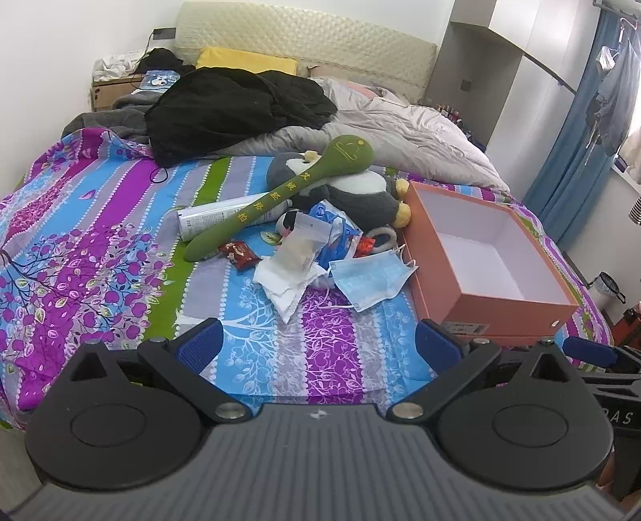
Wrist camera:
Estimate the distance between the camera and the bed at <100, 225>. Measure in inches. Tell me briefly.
Looks like 18.9 inches.
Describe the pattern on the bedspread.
colourful stripes with floral and leafy designs
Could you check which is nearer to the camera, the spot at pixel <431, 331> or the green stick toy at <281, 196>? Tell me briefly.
The spot at pixel <431, 331> is closest.
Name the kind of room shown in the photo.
a bedroom
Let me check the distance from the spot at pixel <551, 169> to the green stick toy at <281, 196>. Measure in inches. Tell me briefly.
They're about 98.7 inches apart.
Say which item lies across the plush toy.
a long green spoon-shaped object
